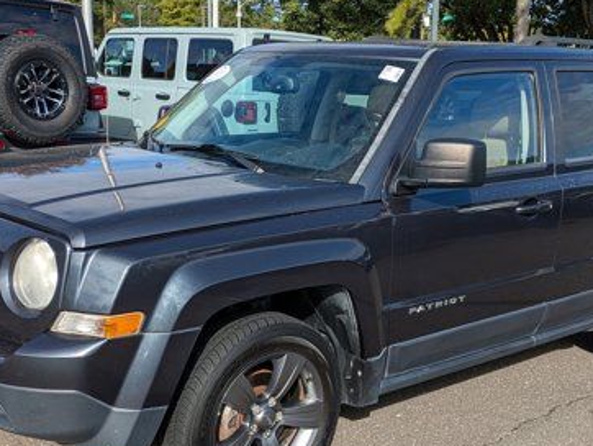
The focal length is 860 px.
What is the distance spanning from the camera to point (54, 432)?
2.85 metres

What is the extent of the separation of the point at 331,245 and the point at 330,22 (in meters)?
30.8

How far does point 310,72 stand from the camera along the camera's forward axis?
4.16m

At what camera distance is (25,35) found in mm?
8110

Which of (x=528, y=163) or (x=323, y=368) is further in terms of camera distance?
(x=528, y=163)

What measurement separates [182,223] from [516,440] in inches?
81.9

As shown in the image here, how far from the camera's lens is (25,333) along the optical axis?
9.48ft

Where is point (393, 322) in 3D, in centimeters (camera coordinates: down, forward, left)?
(42, 363, -41)

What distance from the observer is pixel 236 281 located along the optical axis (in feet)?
9.90

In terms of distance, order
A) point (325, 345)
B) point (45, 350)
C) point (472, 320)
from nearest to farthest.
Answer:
point (45, 350) → point (325, 345) → point (472, 320)

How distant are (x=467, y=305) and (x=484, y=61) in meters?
1.13

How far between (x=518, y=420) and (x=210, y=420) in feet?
6.25

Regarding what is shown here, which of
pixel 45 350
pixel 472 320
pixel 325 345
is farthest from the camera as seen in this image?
pixel 472 320

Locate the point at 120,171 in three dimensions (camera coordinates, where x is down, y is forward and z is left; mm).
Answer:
(-212, 3624, 730)

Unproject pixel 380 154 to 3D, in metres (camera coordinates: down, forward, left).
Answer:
(-0.28, 3.60, -0.35)

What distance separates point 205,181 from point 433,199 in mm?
987

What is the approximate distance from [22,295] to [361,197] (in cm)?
135

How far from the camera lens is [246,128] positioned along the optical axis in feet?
13.7

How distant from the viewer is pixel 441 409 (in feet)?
14.3

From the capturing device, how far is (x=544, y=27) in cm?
3517

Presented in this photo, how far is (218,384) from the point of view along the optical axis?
9.99 feet

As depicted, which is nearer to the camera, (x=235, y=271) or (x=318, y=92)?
(x=235, y=271)
